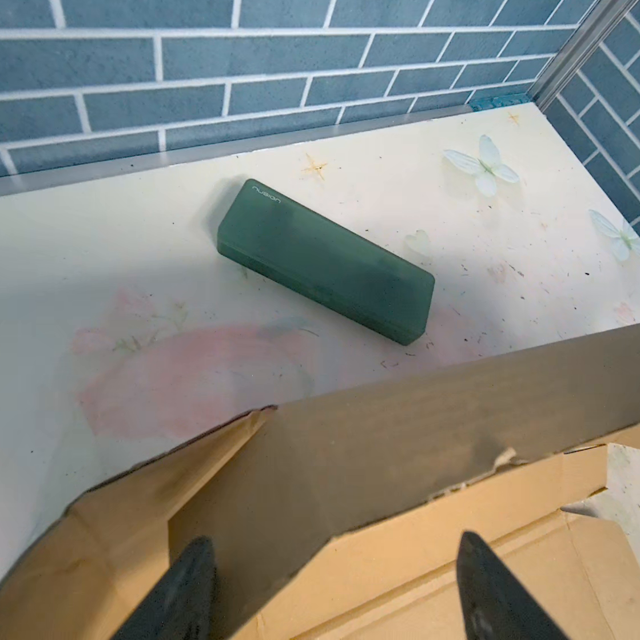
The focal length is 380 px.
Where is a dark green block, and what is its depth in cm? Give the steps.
Position in the image: (276, 238)
Edge pixels: (227, 211), (427, 318)
Size in pixels = sqrt((427 - 227)^2 + (318 - 211)^2) = 227 px
True size: about 19.8 cm
Depth = focal length * true size / size in pixels = 380 * 19.8 / 227 = 33.1 cm
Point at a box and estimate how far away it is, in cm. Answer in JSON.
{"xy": [333, 491], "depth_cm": 9.7}
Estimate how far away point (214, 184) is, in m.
0.37
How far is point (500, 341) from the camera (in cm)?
40.7
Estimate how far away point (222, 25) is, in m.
0.32
